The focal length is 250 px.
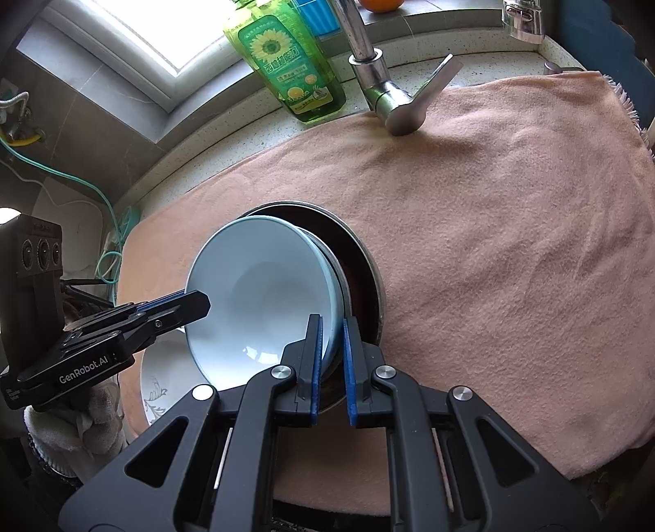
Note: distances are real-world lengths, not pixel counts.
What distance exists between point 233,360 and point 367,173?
0.197 meters

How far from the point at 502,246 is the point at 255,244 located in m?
0.183

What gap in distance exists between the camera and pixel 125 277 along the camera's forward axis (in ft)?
1.277

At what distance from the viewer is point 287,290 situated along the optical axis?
0.160m

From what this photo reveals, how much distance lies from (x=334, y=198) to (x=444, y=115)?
0.493 feet

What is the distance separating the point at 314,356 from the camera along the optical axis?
0.087 m

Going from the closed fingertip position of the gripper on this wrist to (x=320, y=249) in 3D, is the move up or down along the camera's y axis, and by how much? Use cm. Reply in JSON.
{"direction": "up", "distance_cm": 4.1}

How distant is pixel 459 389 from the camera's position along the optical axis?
0.214 feet

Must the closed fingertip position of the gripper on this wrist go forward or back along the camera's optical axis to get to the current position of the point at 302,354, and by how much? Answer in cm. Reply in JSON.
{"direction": "back", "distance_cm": 4.2}

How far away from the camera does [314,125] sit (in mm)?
333

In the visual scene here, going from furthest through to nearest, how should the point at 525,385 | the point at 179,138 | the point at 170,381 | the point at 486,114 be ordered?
the point at 179,138, the point at 170,381, the point at 486,114, the point at 525,385

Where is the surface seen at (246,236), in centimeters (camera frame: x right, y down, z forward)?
(-5.2, -1.4, 15.1)

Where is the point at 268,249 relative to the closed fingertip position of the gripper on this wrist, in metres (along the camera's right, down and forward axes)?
(-0.039, -0.042, 0.025)

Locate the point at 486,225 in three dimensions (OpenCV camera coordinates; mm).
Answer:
(127, -26, 174)

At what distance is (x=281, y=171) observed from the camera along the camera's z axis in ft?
0.921

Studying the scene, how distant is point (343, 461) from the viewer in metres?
0.167

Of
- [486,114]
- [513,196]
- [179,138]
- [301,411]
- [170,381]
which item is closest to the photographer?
[301,411]

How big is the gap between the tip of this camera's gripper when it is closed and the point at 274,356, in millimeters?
57

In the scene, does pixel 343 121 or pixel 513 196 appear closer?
pixel 513 196

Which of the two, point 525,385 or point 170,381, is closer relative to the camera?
point 525,385

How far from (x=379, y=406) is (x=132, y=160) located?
0.655 metres

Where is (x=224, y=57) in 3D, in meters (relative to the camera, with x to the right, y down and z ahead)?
(-0.207, -0.400, 0.351)

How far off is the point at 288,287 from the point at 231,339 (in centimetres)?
5.8

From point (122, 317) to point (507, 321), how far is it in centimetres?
29.0

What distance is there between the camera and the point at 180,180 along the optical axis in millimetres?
455

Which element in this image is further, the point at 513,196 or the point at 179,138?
the point at 179,138

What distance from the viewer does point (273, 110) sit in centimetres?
38.3
